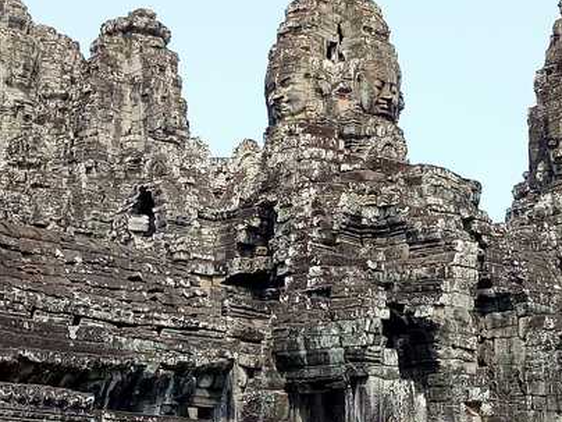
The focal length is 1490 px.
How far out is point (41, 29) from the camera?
52.1 m

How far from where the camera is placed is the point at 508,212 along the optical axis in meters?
35.6

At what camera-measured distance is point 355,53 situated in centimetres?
2753

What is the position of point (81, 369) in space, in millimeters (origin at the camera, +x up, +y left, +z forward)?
(-1958, 2462, 18552)

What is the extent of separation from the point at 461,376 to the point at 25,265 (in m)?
6.93

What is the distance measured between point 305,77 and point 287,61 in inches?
19.6

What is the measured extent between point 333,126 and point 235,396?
5.85 m

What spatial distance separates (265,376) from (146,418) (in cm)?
445

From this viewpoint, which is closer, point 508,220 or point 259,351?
point 259,351

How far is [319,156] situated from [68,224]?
6.92 meters

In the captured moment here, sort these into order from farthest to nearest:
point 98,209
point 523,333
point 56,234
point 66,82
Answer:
point 66,82 > point 98,209 > point 523,333 > point 56,234

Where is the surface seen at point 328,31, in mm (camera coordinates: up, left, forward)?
(3371, -901, 27878)

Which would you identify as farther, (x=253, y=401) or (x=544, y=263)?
(x=544, y=263)

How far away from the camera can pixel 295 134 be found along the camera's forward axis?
2486 centimetres

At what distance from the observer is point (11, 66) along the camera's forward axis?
1985 inches

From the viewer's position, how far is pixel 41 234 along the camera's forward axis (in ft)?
65.7

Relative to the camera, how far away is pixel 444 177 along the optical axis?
23.4m

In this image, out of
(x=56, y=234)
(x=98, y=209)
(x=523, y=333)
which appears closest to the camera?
(x=56, y=234)

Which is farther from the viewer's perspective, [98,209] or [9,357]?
[98,209]

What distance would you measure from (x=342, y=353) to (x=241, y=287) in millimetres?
2703

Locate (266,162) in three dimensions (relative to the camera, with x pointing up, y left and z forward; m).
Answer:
(0.83, 0.25, 25.28)

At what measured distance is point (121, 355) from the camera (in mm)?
19344

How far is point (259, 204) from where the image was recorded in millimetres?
23766
